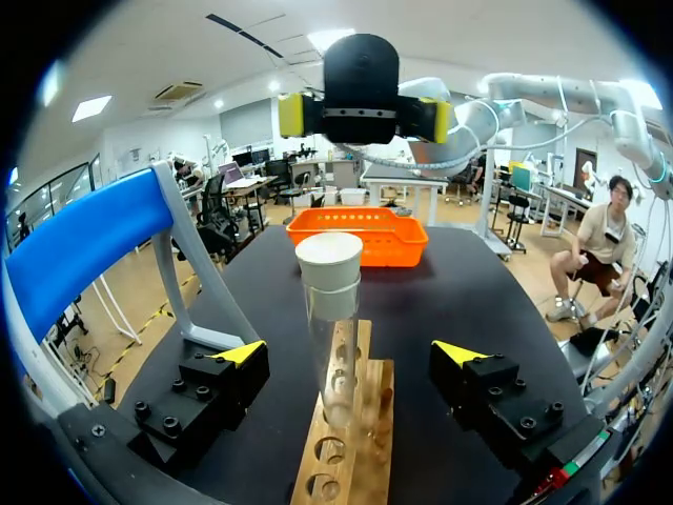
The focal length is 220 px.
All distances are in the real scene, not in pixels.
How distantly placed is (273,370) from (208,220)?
1.402m

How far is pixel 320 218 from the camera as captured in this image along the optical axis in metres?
0.567

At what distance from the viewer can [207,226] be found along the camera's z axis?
1273 mm

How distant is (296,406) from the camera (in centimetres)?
21.5

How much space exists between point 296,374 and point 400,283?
0.838 feet

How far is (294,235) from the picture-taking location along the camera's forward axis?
444 millimetres

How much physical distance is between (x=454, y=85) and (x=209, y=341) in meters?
5.344

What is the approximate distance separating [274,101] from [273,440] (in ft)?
19.751

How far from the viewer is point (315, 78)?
3199 mm

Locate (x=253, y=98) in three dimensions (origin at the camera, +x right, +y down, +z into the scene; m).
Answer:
(-2.179, -3.860, 3.841)

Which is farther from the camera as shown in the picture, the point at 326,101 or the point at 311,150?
the point at 311,150

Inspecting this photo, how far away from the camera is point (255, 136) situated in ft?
15.429

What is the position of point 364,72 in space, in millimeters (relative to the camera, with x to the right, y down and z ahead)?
(14, -159, 135)

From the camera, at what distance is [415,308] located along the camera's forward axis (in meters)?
0.357

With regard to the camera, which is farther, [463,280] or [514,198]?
[514,198]

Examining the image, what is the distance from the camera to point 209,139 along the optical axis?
2.154 metres

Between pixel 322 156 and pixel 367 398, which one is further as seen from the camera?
pixel 322 156
